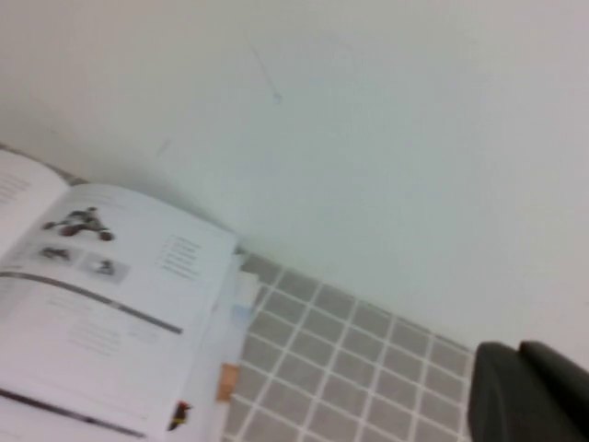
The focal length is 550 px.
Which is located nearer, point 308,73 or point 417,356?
point 308,73

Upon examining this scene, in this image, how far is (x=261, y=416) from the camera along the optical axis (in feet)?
1.623

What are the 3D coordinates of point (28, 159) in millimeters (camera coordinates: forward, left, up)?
(648, 303, 88)

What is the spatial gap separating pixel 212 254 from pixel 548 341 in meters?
0.391

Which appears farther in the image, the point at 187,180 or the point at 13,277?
the point at 187,180

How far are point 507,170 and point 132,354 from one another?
382 mm

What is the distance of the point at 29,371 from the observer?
0.436 metres

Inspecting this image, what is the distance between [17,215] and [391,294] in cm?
42.1

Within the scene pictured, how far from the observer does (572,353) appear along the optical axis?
2.039 ft

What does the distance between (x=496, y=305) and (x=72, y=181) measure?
1.727 feet

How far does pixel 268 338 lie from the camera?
1.887 feet

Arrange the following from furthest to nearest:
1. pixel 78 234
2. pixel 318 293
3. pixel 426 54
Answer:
pixel 318 293 → pixel 78 234 → pixel 426 54

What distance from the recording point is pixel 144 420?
0.442 metres

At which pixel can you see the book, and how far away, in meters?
[93,295], 0.516 meters

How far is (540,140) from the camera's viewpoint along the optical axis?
499 millimetres

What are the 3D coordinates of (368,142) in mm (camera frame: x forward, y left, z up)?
(559, -80, 95)

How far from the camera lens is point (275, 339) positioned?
577mm

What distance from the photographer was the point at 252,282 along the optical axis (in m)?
0.632
